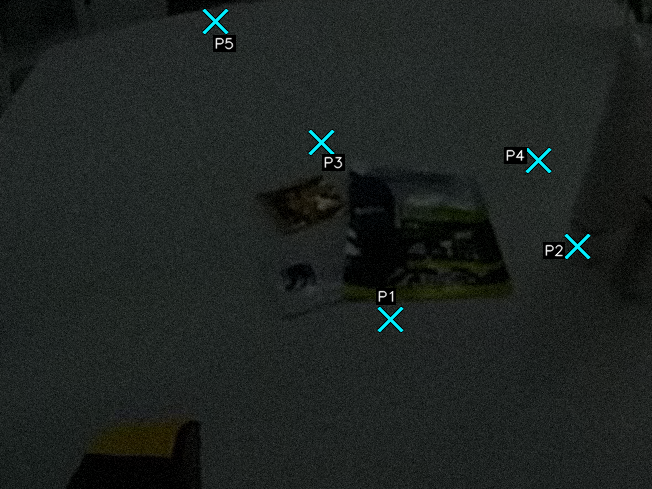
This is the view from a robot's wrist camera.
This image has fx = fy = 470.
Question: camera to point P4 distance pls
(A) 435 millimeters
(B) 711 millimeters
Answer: A

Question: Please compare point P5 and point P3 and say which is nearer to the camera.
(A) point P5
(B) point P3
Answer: B

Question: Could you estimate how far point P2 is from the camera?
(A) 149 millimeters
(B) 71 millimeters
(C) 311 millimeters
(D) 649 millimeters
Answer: C

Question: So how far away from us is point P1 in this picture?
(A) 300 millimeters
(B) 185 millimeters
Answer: A

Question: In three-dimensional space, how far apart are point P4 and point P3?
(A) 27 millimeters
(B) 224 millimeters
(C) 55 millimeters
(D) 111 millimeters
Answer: B

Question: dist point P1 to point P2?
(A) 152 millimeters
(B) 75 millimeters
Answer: A

